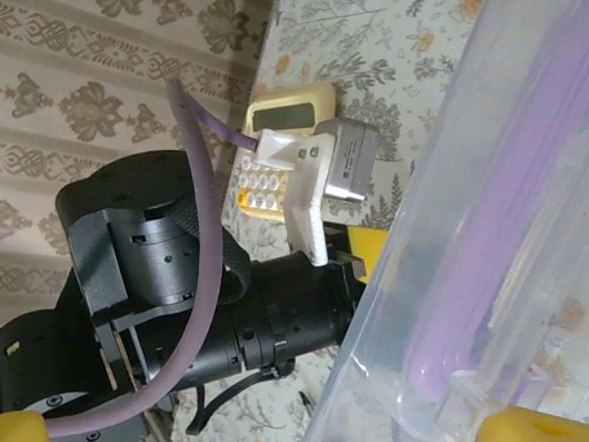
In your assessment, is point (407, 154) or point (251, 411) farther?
point (251, 411)

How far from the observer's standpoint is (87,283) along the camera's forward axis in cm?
20.6

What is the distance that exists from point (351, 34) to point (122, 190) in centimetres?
32.1

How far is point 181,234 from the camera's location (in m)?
0.210

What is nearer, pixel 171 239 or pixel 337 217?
pixel 171 239

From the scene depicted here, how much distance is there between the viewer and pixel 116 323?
0.694 ft

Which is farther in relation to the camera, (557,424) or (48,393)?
(48,393)

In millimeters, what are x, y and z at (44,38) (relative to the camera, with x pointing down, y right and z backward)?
(-195, -266, -521)

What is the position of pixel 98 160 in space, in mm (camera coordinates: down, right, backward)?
(-72, -233, -587)

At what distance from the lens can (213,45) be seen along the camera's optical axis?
24.78 inches

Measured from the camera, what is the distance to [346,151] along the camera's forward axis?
0.863ft

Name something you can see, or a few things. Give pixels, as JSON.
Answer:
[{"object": "smooth purple handle", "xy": [509, 253]}, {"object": "lid", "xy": [534, 100]}]

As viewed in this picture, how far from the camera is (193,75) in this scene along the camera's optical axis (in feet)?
2.052

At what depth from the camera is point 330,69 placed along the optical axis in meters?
0.483

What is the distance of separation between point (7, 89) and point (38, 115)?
0.040 meters

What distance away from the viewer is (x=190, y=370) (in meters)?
0.249

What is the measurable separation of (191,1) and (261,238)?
29.9cm

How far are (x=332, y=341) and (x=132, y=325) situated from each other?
0.112 metres
